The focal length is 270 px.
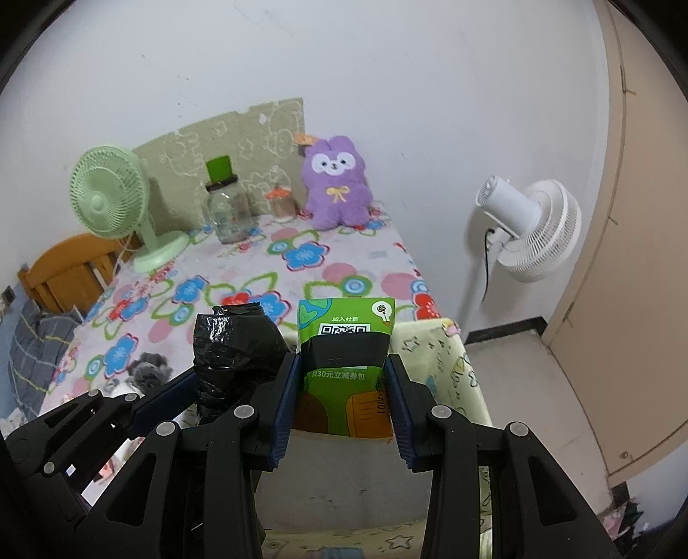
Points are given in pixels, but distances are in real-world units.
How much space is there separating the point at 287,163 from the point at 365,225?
250 mm

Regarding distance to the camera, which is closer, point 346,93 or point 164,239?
point 346,93

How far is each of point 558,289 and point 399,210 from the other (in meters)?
0.877

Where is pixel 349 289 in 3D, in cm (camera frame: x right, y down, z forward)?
(1.1, -0.8, 38.0)

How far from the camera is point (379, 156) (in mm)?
575

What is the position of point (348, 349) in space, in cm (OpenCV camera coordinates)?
(0.3, 2.3, 11.2)

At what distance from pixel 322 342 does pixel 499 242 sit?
62.7cm

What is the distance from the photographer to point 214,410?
0.107 meters

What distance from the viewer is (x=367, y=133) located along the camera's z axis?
537 mm

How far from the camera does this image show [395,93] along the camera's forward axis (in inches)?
18.64

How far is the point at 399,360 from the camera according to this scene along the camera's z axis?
0.108m

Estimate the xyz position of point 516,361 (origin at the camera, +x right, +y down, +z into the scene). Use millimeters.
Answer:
(817, 312, 1017)

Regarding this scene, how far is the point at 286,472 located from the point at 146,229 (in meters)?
0.610

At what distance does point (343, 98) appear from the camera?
47.8cm

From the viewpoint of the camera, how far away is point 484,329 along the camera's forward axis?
42.18 inches

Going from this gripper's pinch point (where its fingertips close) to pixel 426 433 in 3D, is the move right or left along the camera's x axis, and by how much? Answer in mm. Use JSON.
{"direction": "right", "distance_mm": 25}

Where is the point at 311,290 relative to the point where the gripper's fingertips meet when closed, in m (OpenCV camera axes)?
(-0.045, -0.043, 0.256)

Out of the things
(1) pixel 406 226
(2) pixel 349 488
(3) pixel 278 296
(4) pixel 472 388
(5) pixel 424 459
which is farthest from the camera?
(1) pixel 406 226

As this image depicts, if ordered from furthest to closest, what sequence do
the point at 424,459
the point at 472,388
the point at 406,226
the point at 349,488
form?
the point at 406,226
the point at 349,488
the point at 472,388
the point at 424,459

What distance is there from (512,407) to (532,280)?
65.2 centimetres

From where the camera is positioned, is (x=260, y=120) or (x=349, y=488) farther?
(x=260, y=120)

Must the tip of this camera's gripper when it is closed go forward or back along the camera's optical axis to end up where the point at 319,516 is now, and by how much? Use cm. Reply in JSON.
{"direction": "forward", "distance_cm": 2.5}

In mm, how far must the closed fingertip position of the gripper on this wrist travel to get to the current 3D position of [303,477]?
131

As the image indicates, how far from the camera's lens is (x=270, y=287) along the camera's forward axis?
39.9 centimetres

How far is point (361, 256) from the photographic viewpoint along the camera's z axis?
1.444 feet

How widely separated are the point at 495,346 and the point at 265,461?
1303 mm
